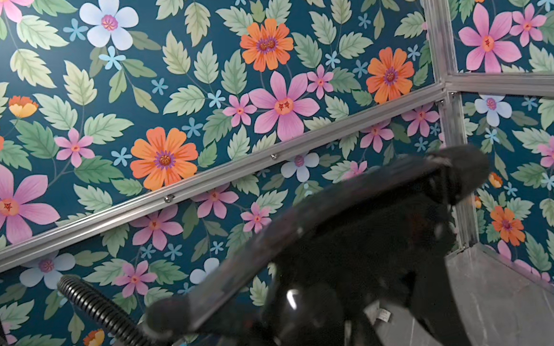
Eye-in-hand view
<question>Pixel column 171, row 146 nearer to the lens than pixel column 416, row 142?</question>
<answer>Yes.</answer>
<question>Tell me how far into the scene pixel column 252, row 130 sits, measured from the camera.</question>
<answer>0.641 m.</answer>
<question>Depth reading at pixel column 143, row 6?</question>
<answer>0.546 m.</answer>
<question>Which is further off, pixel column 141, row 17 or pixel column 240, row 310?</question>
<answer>Pixel column 141, row 17.</answer>
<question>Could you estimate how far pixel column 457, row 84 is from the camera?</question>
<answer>0.670 m.</answer>
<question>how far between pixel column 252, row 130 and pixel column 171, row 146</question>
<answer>0.156 m.</answer>
